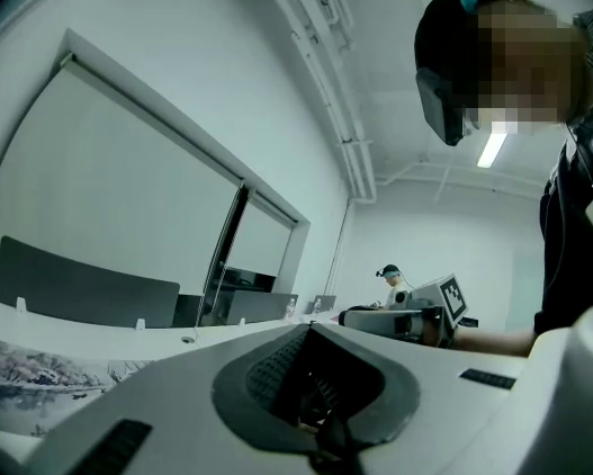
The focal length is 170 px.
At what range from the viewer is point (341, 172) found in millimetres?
2388

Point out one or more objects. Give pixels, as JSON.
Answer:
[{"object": "mat", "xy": [27, 372]}]

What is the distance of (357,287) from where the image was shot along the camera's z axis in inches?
99.63

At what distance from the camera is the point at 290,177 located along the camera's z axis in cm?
140.5

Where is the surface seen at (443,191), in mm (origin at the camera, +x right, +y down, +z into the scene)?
(2490, -798, 2278)

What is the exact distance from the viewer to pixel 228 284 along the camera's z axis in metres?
1.378

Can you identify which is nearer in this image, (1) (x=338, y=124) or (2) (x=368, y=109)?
(1) (x=338, y=124)

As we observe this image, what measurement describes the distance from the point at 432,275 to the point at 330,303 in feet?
5.278

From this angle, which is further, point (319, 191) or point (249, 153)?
point (319, 191)

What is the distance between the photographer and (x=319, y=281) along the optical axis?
7.323 feet

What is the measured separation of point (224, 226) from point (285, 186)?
576 mm

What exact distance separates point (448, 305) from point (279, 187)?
1279mm

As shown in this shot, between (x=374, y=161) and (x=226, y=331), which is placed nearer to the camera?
(x=226, y=331)

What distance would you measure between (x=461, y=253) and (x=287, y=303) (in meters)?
2.629

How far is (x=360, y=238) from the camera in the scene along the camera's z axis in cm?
273.6

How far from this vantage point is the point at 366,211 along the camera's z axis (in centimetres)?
282.4

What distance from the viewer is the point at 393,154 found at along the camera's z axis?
2477mm

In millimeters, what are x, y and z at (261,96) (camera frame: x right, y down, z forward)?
(-254, -988, 994)
